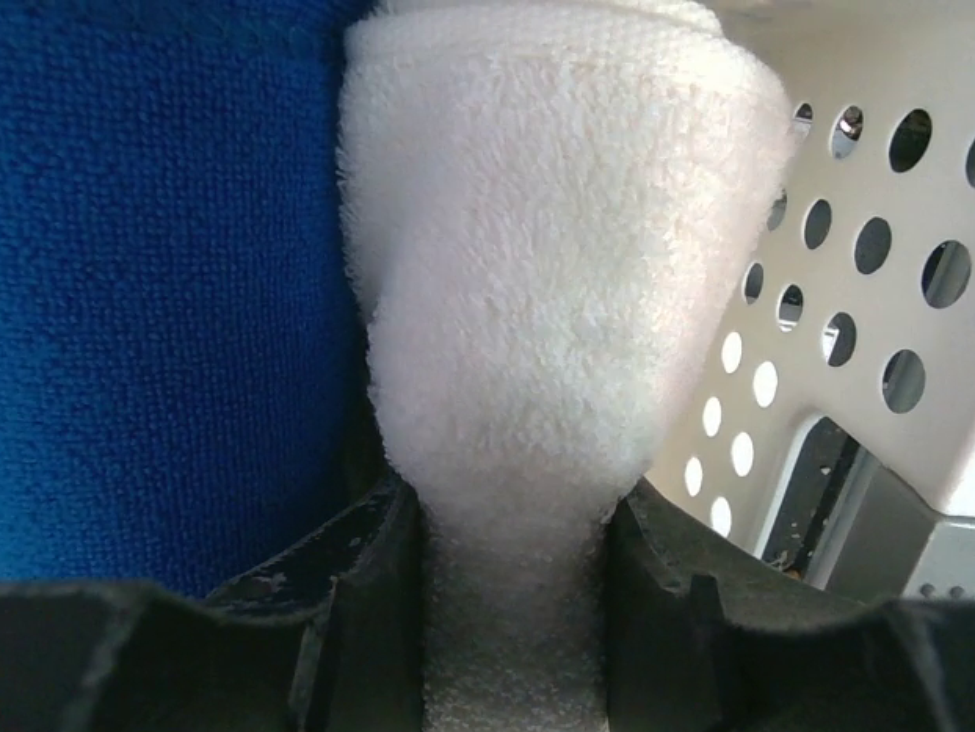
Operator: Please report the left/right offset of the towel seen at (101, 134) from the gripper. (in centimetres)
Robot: 5.0 centimetres left.
